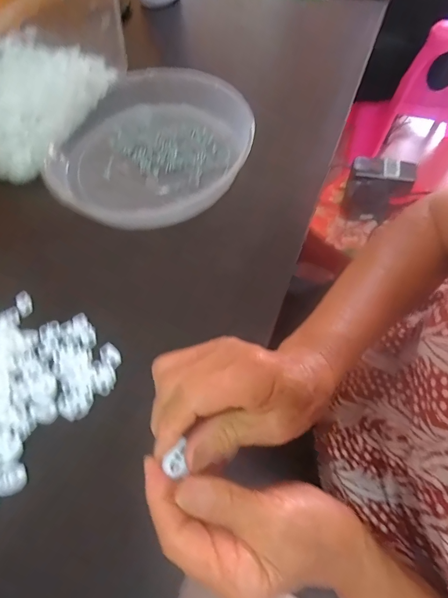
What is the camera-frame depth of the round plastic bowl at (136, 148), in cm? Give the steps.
Edges: (50, 149), (251, 148)
Real size parallel to the image plane: about 23.4 cm
Apparent size = sqrt((251 - 50)^2 + (149 - 148)^2) = 201 px
Focal length: about 350 px
Distance = focal length * real size / apparent size = 350 * 23.4 / 201 = 40.7 cm
